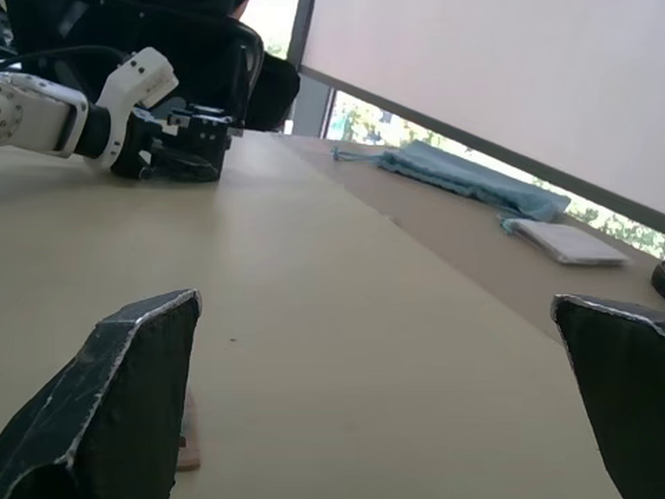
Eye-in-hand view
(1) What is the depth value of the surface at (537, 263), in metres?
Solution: about 0.564 metres
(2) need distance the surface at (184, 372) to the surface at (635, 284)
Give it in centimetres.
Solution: about 59.6 centimetres
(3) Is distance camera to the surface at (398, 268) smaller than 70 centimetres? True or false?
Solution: true
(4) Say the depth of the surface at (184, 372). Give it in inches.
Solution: about 3.7 inches
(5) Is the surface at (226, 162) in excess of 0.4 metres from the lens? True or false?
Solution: true
